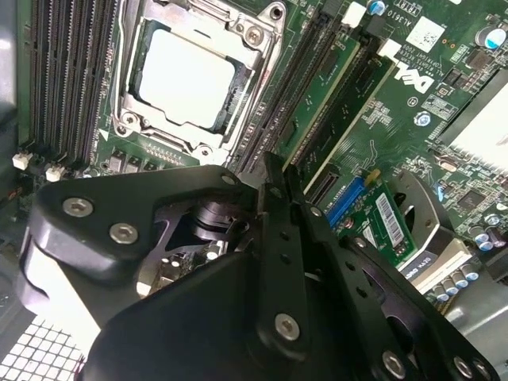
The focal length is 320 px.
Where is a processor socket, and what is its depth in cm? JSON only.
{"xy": [200, 63], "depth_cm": 15.5}
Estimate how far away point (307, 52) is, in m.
0.153
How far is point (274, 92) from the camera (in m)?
0.166
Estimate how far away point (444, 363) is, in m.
0.079
